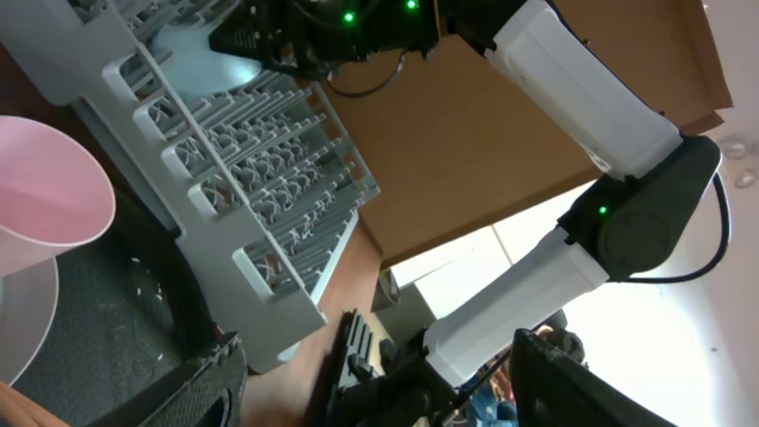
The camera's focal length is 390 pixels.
What left-right shift would put the TCP in line with the plate seen at <30, 285>? Reply in plain English.

Roughly 22.7 cm to the left.

Would the gripper still be short of the plate seen at <30, 285> after advancing 6 cm in the direction it points? Answer yes or no.

Yes.

